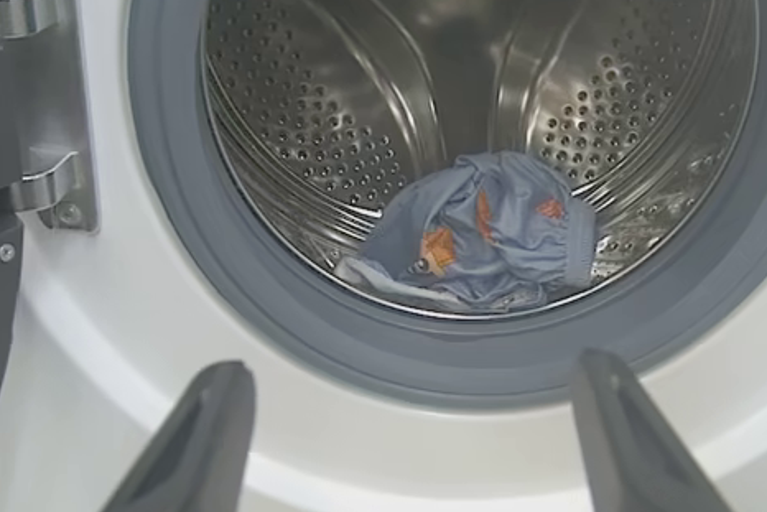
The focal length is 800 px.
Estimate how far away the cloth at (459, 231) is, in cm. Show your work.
Physical size ≈ 13.5 cm
Opposite edges: (372, 231), (596, 231)
Size in pixels = 596 - 372 = 224 px
Depth = focal length * physical size / size in pixels = 800 * 13.5 / 224 = 48.2 cm
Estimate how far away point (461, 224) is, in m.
0.48
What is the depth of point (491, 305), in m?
0.47
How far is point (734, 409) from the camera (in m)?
0.42
